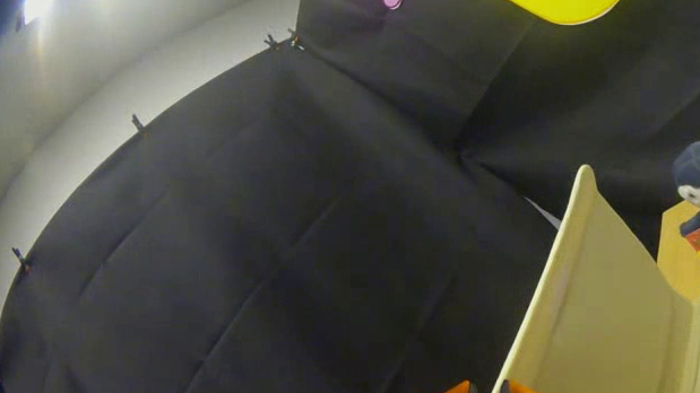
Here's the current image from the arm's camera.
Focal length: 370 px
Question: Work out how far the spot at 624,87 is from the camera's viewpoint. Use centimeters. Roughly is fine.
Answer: Its depth is about 62 centimeters.

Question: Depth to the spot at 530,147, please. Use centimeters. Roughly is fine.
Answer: It's roughly 90 centimeters from the lens.

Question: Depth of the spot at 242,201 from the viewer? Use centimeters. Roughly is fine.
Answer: I'd say 87 centimeters.

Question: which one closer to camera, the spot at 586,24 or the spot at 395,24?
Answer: It looks like the spot at 586,24 is nearer.

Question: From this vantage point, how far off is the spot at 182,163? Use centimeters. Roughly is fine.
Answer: 90 centimeters.

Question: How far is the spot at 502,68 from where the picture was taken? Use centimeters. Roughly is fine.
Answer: I'd say 80 centimeters.

